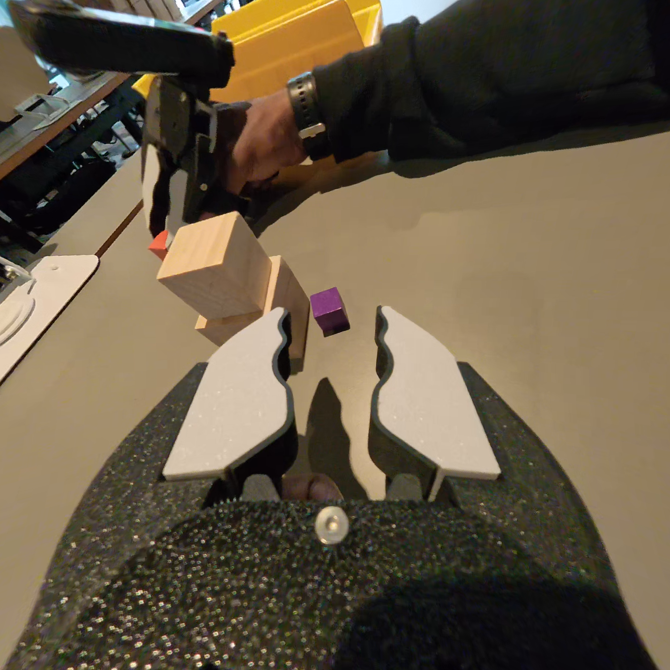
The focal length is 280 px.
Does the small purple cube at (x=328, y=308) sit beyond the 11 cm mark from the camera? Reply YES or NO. YES
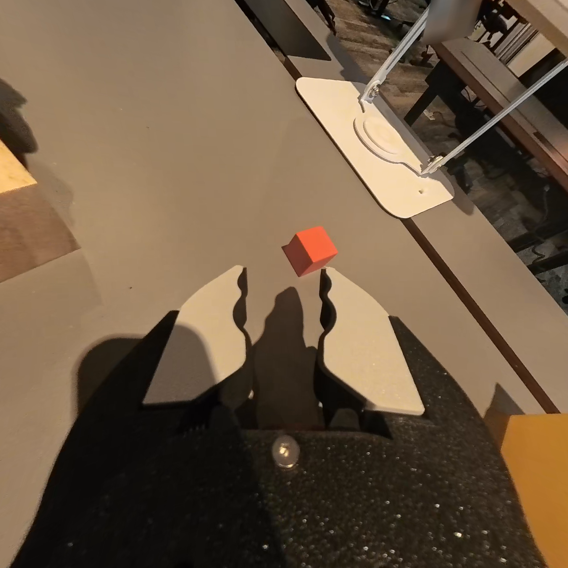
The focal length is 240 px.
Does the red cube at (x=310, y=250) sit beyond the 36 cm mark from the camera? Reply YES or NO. NO
